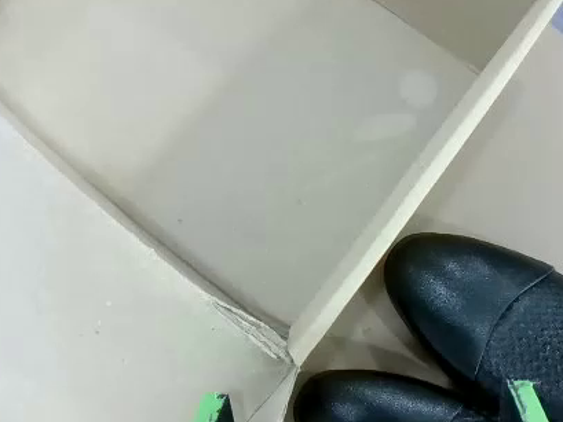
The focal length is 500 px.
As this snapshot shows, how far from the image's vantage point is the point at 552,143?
262 mm

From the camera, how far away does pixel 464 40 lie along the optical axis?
0.847 ft

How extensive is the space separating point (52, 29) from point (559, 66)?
323 millimetres

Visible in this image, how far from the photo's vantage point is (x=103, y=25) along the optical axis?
29.0 centimetres

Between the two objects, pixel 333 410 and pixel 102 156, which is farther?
pixel 102 156

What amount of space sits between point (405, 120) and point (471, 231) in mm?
71

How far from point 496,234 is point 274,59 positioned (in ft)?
0.51

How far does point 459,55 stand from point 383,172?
0.09 meters

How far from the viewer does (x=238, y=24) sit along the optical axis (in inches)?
11.16

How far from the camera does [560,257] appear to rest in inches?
9.71

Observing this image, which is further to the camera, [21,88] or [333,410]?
[21,88]

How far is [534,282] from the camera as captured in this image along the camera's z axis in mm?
206

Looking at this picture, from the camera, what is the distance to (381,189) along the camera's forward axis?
259 mm

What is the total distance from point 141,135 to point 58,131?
55 mm

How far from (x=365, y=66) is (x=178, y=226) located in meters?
0.14

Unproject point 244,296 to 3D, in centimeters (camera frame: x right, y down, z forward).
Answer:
(-2.0, 4.4, 25.6)

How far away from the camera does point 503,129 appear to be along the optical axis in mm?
265

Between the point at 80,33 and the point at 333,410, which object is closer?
the point at 333,410

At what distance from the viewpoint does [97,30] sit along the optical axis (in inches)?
11.39

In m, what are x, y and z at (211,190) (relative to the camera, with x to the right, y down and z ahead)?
(-0.038, -0.011, 0.267)

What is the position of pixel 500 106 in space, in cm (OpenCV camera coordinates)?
(12.6, -6.2, 26.8)
